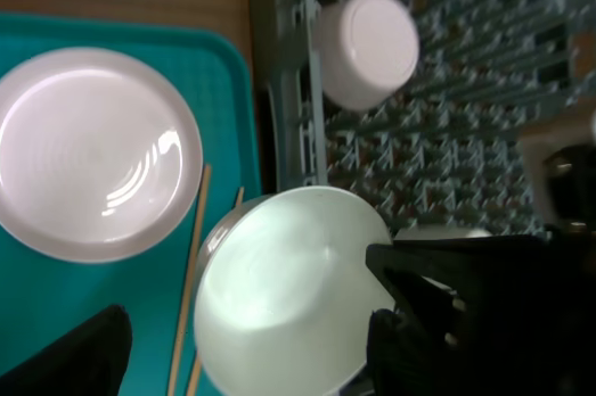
To line the gripper up with the white cup seen at (365, 30), it needs to move eleven centimetres to the right.
From the wrist cam's viewpoint, getting the tool on the white cup seen at (365, 30) means going up.
Ignoring sideways offset, the white cup seen at (365, 30) is ahead of the fingertips along the gripper's axis by thirty-one centimetres.
